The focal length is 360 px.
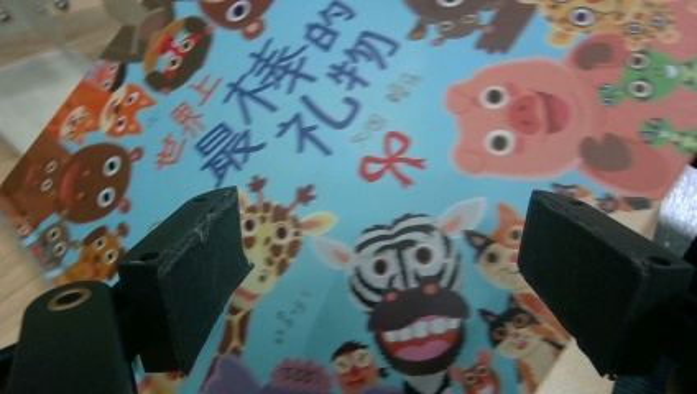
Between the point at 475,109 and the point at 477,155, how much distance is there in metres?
0.023

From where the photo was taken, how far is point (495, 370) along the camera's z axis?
0.121m

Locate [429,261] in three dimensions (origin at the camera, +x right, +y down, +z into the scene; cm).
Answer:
(3.0, 2.3, 13.0)

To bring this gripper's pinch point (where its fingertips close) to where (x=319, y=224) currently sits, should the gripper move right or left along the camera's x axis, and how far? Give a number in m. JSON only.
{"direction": "left", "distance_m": 0.021}

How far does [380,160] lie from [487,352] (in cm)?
7.8

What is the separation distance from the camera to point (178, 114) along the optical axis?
177mm

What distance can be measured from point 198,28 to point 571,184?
189 mm

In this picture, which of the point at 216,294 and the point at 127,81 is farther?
the point at 127,81

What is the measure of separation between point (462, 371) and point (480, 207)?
0.057 meters

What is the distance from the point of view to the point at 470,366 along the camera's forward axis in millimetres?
123

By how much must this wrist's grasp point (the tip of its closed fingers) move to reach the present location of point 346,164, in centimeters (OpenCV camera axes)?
(-1.1, -2.0, 2.8)

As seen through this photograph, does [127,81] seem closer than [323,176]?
No

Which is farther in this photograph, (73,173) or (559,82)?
(73,173)

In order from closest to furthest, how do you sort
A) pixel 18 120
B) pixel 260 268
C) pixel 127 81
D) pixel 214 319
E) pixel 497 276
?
pixel 214 319
pixel 497 276
pixel 260 268
pixel 127 81
pixel 18 120

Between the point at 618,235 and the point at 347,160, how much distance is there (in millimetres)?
93

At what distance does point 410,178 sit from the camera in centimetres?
13.2

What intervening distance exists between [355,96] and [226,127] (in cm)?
6.3

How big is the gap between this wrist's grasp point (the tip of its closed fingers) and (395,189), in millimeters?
22

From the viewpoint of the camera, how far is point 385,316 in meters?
0.116

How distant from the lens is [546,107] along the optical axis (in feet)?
0.462

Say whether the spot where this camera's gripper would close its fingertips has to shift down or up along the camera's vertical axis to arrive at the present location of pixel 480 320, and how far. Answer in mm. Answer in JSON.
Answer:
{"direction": "down", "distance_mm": 33}

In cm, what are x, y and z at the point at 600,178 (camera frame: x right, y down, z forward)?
(8.7, -0.7, 12.2)

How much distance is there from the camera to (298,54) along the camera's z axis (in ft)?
0.545

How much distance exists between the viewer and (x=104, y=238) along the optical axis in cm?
16.8

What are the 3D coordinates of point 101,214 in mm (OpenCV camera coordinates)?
(-120, 8, 172)

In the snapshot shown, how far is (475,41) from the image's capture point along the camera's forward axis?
6.08 inches

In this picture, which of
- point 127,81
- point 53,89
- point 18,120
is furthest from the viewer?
point 53,89
